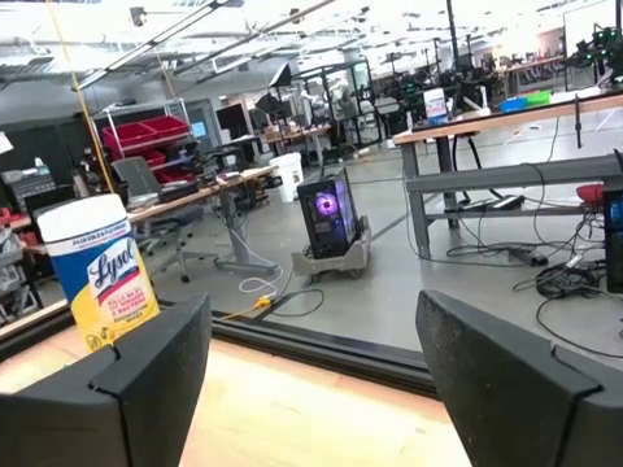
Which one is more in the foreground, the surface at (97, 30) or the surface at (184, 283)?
surface at (184, 283)
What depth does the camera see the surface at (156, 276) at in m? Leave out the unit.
3.48
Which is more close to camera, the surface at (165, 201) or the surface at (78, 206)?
surface at (78, 206)
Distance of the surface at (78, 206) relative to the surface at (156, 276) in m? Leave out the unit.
3.17
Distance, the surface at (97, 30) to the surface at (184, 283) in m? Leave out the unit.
2.91
